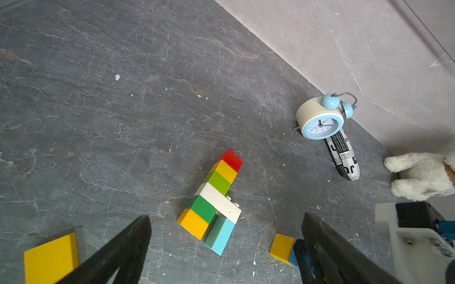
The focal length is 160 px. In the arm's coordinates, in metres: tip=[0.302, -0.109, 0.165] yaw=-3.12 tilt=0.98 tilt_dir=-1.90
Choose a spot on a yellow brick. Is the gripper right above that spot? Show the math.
Yellow brick: at (190, 221)
Spot straight below the gripper: (181, 219)
Offset right in the image ≈ 0.011 m
Offset up in the image ≈ -0.002 m
Image right, in the arm's axes = (cos(yaw), sin(yaw)) = (cos(-3.12), sin(-3.12)) = (-1.000, -0.022)
Image up, in the arm's axes = (-sin(yaw), cos(yaw)) = (0.022, -1.000)
Move = offset right * image right + offset up * image up = 0.011 * (-1.000, -0.022) + (-0.002) * (0.022, -1.000) = (-0.011, 0.002) m
Goal = tip + move = (0.302, -0.109) + (-0.011, 0.002) = (0.291, -0.107) m
Distance to move = sqrt((-0.011)^2 + 0.002^2) = 0.011 m
Lined up (within 0.02 m)? 0.011 < 0.02, so yes
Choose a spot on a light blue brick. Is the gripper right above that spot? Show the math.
Light blue brick: at (220, 233)
Spot straight below the gripper: (181, 219)
Offset right in the image ≈ 0.052 m
Offset up in the image ≈ -0.016 m
Image right, in the arm's axes = (cos(yaw), sin(yaw)) = (cos(-3.12), sin(-3.12)) = (-1.000, -0.022)
Image up, in the arm's axes = (-sin(yaw), cos(yaw)) = (0.022, -1.000)
Move = offset right * image right + offset up * image up = 0.052 * (-1.000, -0.022) + (-0.016) * (0.022, -1.000) = (-0.052, 0.015) m
Goal = tip + move = (0.302, -0.109) + (-0.052, 0.015) = (0.250, -0.094) m
Distance to move = sqrt((-0.052)^2 + 0.015^2) = 0.054 m
Lined up (within 0.02 m)? 0.054 >= 0.02, so no
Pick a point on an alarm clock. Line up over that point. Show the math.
Alarm clock: at (320, 113)
Spot straight below the gripper: (181, 219)
Offset right in the image ≈ 0.242 m
Offset up in the image ≈ 0.176 m
Image right, in the arm's axes = (cos(yaw), sin(yaw)) = (cos(-3.12), sin(-3.12)) = (-1.000, -0.022)
Image up, in the arm's axes = (-sin(yaw), cos(yaw)) = (0.022, -1.000)
Move = offset right * image right + offset up * image up = 0.242 * (-1.000, -0.022) + 0.176 * (0.022, -1.000) = (-0.238, -0.181) m
Goal = tip + move = (0.302, -0.109) + (-0.238, -0.181) = (0.064, -0.290) m
Distance to move = sqrt((-0.238)^2 + (-0.181)^2) = 0.299 m
Lined up to begin with (within 0.02 m)? 0.299 >= 0.02, so no
